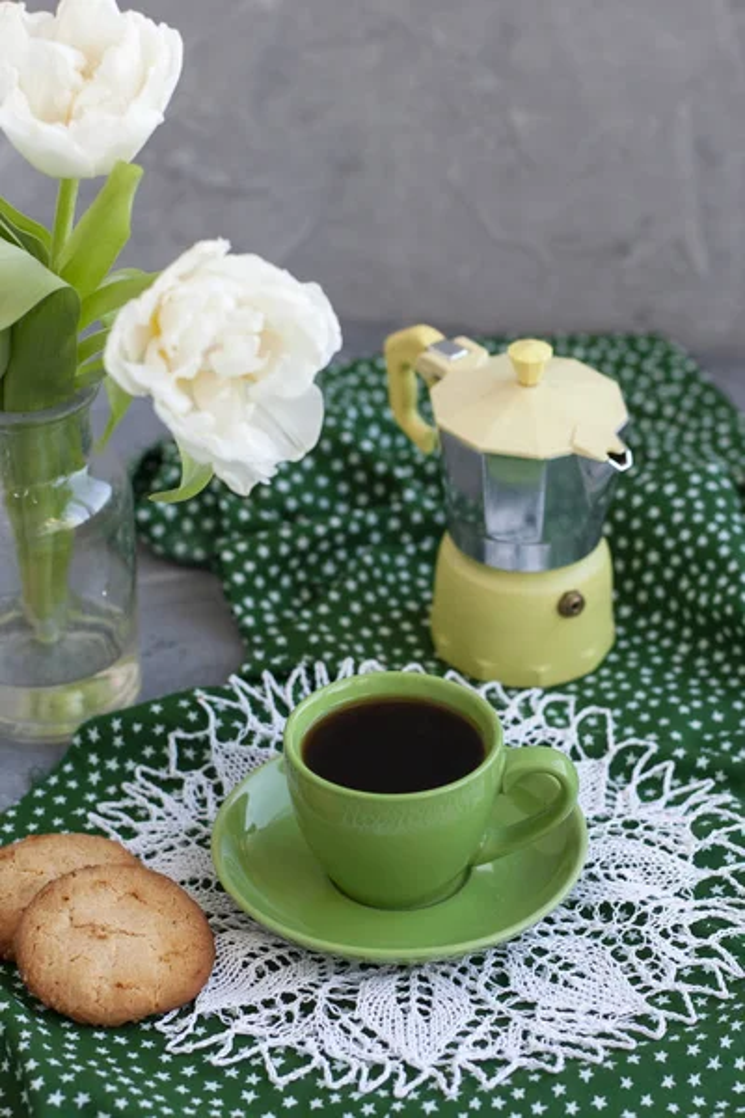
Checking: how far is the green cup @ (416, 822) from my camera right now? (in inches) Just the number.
36.8
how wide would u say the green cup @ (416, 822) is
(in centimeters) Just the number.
8.8
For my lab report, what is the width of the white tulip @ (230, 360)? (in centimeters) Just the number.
8.1
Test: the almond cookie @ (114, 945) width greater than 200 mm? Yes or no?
no
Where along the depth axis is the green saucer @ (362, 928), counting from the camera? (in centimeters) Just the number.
96.3
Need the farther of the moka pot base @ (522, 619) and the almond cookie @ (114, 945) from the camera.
moka pot base
